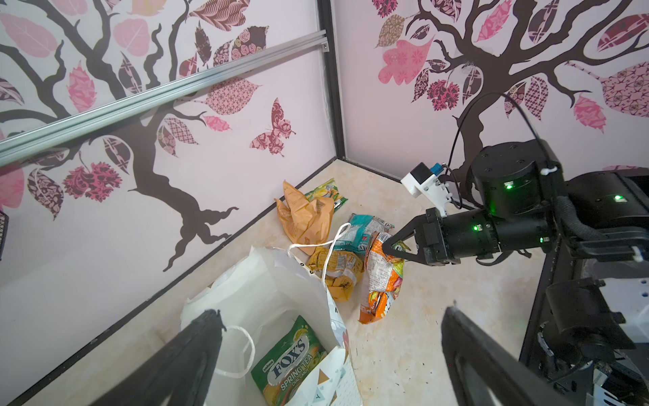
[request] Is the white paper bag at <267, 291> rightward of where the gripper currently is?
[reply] no
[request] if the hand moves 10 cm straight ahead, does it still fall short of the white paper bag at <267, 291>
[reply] yes
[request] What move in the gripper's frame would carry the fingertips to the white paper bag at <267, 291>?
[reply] 10.5 cm left, 23.9 cm down, 22.8 cm forward
